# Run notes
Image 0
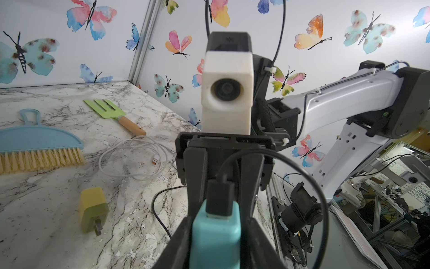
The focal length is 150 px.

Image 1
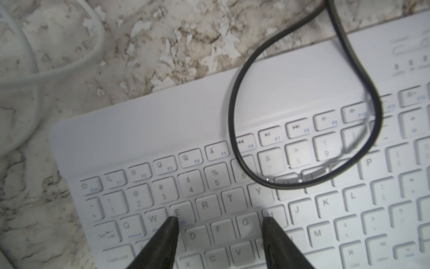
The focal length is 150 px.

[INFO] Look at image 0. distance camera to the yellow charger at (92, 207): 22.0cm
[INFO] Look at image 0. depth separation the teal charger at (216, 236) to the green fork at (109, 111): 38.6cm
